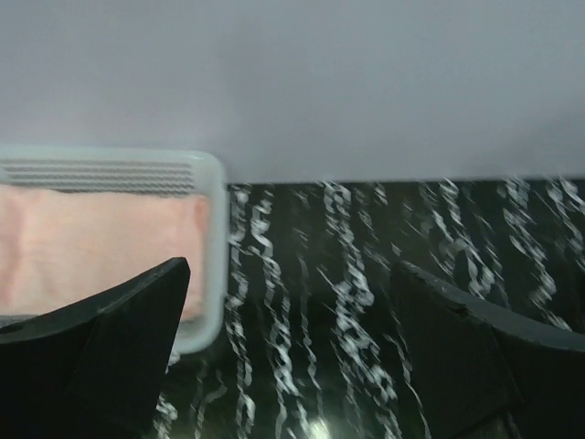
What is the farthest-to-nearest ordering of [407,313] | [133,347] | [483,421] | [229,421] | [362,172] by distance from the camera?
[362,172] > [229,421] > [407,313] > [133,347] > [483,421]

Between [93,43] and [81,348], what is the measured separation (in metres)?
0.360

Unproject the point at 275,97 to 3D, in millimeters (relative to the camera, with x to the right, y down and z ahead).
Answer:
(-22, -151, 428)

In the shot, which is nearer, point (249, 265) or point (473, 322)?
point (473, 322)

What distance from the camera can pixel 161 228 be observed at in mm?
515

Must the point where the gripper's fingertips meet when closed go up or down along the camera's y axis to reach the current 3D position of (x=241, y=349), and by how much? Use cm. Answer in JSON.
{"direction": "down", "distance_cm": 15.6}

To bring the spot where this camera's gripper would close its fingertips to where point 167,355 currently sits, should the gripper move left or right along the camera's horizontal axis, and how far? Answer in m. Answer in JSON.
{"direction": "left", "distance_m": 0.044}

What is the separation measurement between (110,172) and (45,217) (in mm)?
112

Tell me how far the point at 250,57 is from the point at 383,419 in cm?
48.0

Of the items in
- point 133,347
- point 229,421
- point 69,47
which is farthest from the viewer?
point 229,421

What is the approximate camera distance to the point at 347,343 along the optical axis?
20.16 inches

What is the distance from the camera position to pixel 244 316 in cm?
51.0

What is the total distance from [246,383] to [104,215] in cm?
31.0

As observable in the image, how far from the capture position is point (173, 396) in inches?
17.98

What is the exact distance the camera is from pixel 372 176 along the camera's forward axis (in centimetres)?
62.4

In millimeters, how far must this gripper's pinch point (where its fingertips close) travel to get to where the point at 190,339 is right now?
307

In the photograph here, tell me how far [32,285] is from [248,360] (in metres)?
0.304

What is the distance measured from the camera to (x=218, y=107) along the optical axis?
1.423 feet

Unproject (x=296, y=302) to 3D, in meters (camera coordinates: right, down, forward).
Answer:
(0.004, 0.117, 0.528)

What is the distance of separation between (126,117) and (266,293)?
30.1 centimetres

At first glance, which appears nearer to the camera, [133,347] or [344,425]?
[133,347]

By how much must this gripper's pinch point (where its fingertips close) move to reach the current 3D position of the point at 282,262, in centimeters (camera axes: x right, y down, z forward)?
(-1.5, 4.1, 40.3)

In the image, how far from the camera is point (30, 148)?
0.463 meters

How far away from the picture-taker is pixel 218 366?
0.479 meters

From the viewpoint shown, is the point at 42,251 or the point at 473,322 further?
the point at 42,251

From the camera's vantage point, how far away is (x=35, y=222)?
49.3 cm

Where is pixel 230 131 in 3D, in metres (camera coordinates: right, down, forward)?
(-0.085, -0.123, 0.478)
